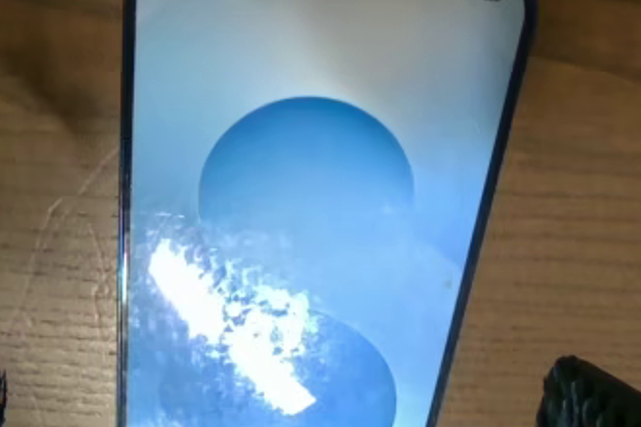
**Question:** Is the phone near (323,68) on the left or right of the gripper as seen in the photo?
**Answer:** Right

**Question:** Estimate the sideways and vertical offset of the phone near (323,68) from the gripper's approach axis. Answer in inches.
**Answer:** Right 0.4 in, then up 1.5 in

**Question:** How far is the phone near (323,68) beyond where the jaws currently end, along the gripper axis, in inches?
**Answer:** 1.7 in

